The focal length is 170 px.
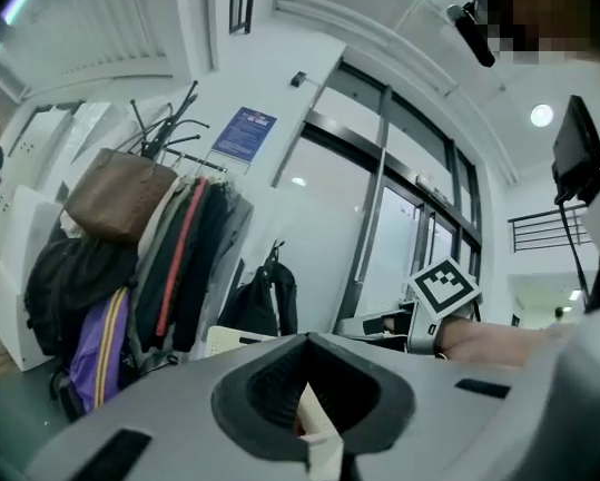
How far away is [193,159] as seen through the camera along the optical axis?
78.6cm

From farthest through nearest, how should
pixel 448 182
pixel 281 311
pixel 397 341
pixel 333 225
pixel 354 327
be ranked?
1. pixel 448 182
2. pixel 333 225
3. pixel 281 311
4. pixel 354 327
5. pixel 397 341

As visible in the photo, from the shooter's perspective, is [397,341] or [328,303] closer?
[397,341]

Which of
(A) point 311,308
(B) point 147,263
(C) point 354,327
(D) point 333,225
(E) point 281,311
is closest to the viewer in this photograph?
(C) point 354,327

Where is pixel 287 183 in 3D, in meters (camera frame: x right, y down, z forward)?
(-0.108, -0.508, 1.453)

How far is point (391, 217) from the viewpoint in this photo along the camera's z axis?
1652mm

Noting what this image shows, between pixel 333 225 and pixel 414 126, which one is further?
pixel 414 126

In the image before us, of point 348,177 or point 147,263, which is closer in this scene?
point 147,263

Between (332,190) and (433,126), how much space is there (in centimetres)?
290.5

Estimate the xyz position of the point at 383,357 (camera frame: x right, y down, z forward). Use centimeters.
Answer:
(4.2, 5.8, 6.7)

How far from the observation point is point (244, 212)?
28.27 inches

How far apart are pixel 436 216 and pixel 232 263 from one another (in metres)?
2.396

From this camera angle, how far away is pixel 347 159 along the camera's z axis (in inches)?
65.81

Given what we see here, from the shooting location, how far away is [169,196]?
1.950ft

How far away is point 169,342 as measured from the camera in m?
0.500

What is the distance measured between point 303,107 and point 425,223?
1.803 m

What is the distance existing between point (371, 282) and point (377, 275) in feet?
0.336

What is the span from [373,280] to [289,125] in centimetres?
149.9

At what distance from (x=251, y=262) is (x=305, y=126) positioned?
1479 mm

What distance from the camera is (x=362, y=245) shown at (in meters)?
1.446

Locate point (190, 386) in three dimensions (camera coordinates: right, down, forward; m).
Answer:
(-0.043, 0.056, 0.045)

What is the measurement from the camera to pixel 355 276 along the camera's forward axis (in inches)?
53.51

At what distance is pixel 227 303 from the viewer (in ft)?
2.180
